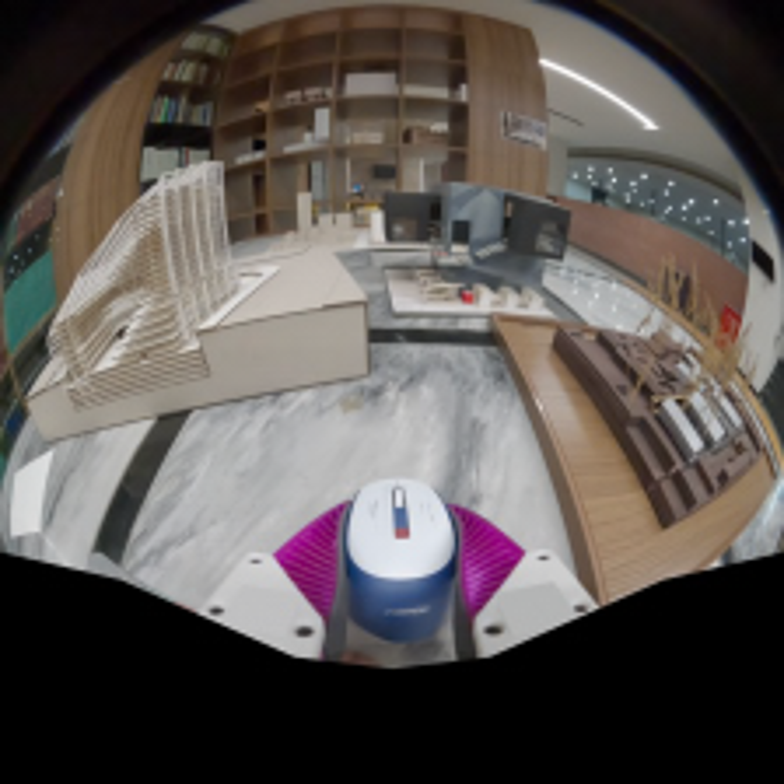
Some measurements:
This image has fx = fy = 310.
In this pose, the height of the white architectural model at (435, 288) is 3.6 cm.
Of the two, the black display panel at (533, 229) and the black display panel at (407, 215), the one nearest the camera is the black display panel at (533, 229).
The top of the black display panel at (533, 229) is 19.4 cm above the table.
